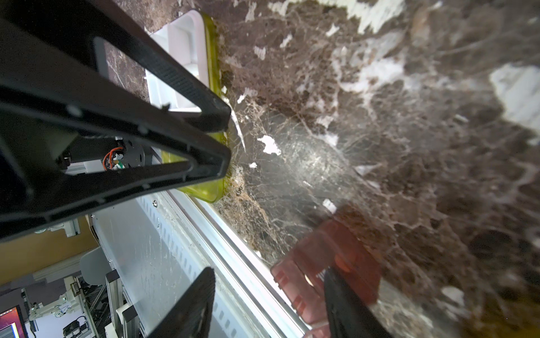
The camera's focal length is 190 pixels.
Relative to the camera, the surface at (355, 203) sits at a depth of 4.1 in.
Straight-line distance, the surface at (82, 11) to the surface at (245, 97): 3.4 in.
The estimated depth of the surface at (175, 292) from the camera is 11.6 in.
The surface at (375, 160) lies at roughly 3.7 in from the camera.
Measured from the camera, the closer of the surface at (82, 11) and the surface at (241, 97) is the surface at (82, 11).
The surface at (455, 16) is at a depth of 2.7 in.
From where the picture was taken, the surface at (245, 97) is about 5.4 in away.
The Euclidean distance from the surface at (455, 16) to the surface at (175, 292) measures 15.3 in.
